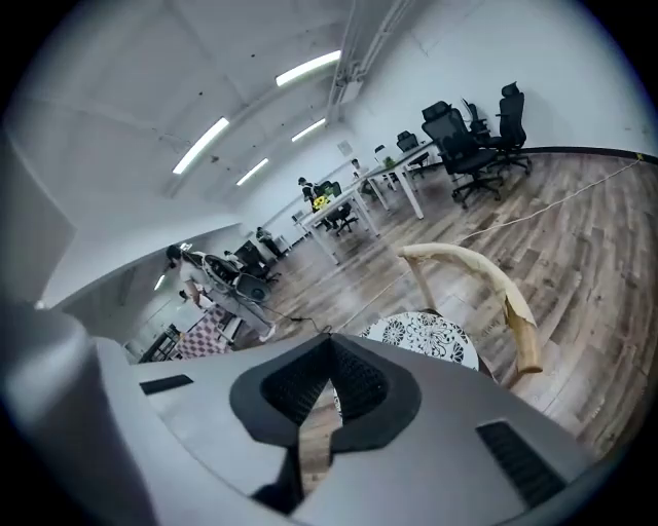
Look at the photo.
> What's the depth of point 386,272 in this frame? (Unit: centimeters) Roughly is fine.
Close to 145 cm.
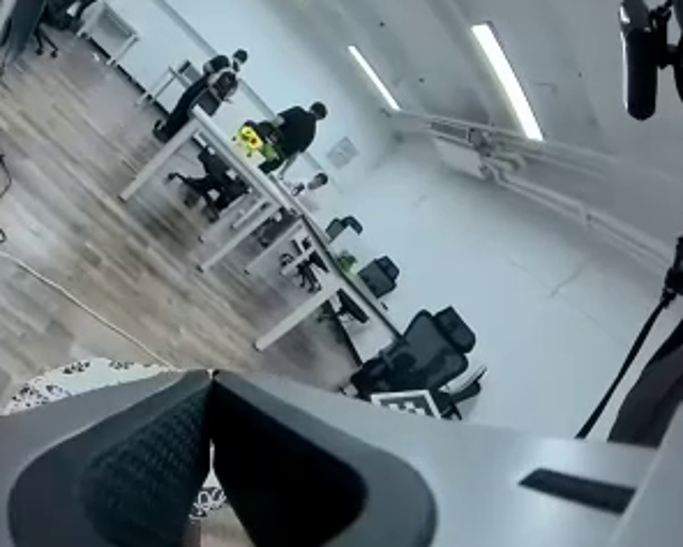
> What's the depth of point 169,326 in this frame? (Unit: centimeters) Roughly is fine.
Close to 152 cm.
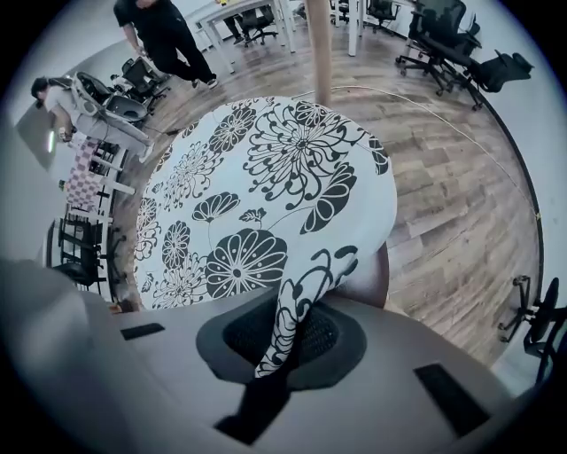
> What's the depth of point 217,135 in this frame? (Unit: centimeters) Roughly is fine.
Close to 19 cm.
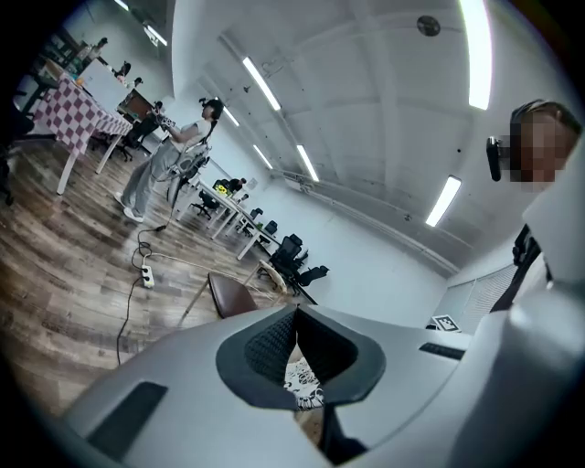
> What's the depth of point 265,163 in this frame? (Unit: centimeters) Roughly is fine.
Close to 533 cm.
